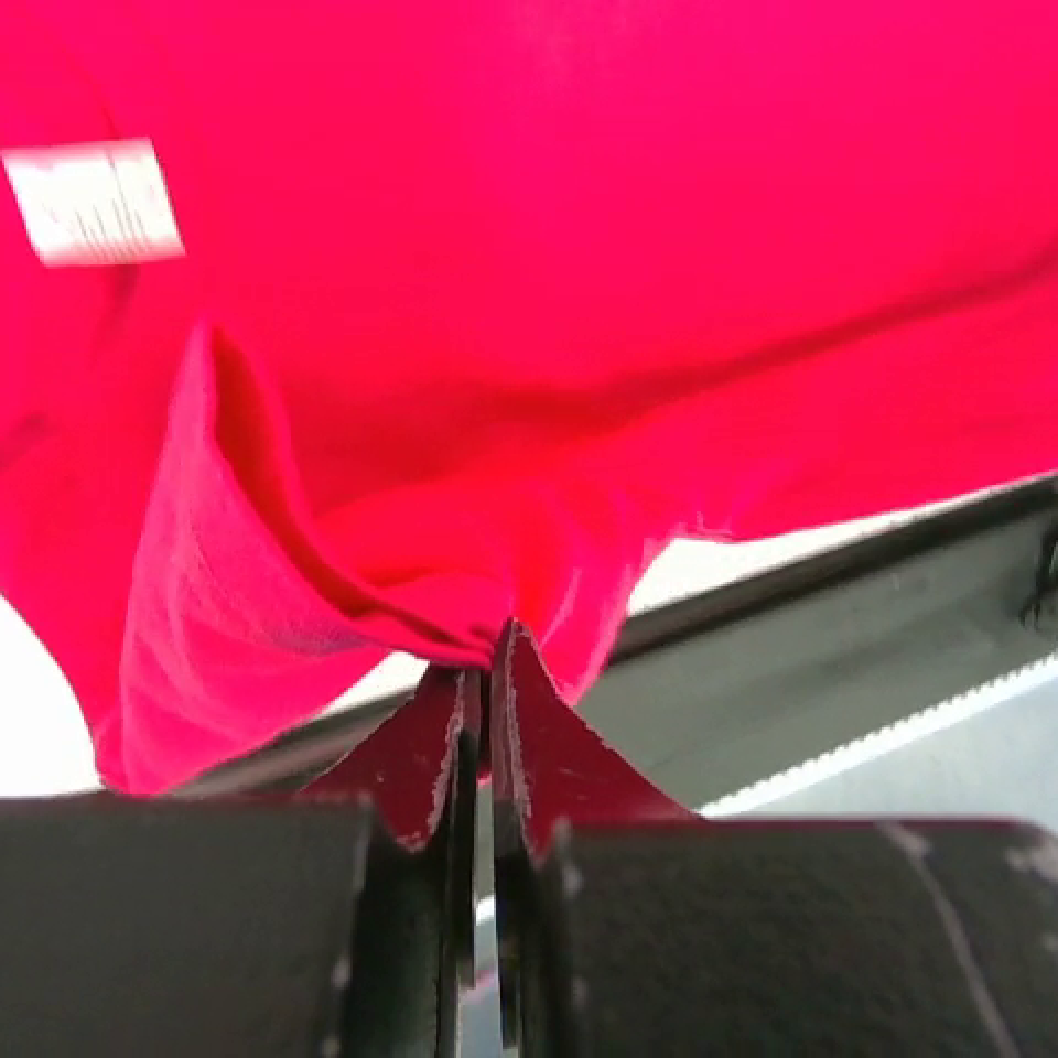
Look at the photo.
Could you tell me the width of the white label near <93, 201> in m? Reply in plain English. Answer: It measures about 0.040 m.
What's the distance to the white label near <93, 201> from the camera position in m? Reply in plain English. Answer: It's about 0.242 m away.
